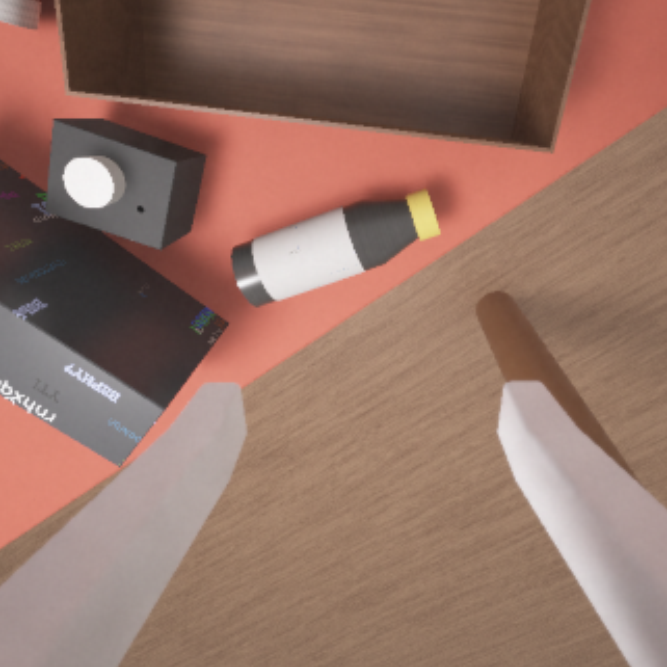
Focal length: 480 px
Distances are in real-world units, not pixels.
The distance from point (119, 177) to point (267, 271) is 96 mm.
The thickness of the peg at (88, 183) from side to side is 27 mm.
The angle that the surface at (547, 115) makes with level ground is 90 deg.
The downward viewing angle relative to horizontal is 64 deg.
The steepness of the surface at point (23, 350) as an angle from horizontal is 0 deg.
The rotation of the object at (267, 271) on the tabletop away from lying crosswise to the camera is 22 deg.
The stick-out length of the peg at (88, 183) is 13 mm.
